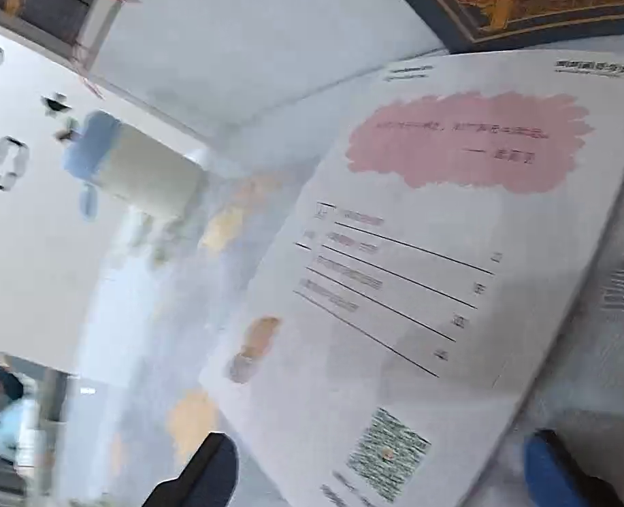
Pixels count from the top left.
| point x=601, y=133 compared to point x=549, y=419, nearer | Point x=549, y=419 |
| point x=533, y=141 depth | 143 mm |
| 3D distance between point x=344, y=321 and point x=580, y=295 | 97 mm |
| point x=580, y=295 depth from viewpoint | 108 mm |
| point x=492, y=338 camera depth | 120 mm |
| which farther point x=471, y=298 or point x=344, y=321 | Point x=344, y=321 |
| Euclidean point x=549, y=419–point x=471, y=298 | 49 mm |
